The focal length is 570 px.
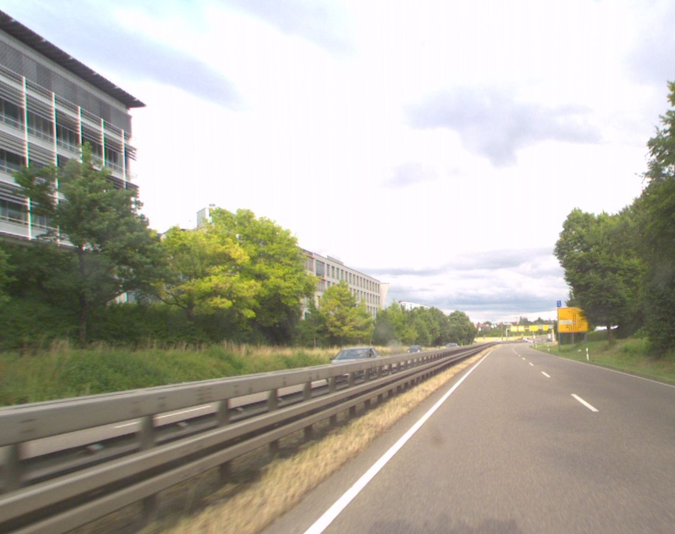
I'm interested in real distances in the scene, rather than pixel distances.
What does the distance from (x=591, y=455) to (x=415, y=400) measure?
7.51 meters

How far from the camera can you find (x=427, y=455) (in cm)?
735

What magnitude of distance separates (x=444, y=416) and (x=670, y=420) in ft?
14.7

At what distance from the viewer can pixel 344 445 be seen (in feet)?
26.6

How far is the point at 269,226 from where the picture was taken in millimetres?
53186

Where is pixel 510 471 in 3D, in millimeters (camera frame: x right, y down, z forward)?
(1998, 2332, 6140)

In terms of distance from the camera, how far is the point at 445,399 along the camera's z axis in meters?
14.5

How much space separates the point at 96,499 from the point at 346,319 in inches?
3078

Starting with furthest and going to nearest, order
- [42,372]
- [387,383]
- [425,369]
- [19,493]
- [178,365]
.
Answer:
[178,365] → [42,372] → [425,369] → [387,383] → [19,493]

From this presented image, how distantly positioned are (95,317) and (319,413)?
32.9 metres

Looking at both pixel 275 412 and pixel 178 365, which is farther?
pixel 178 365

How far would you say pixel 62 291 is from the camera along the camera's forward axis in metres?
39.2

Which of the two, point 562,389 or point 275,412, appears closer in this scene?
point 275,412

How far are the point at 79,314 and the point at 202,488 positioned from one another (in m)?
35.4

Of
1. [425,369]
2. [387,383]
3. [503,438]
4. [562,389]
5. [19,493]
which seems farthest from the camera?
[425,369]

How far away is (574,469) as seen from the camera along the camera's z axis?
597cm

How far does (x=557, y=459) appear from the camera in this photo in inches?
259

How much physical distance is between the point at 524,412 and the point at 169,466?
27.2 ft

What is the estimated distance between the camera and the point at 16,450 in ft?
13.3

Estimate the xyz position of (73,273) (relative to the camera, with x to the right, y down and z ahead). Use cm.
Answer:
(-1273, 60, 3379)

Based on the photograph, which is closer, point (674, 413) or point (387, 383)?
point (674, 413)

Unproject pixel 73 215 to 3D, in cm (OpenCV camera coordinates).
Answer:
(-1249, -227, 3361)

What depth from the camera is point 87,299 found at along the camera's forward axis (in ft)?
116
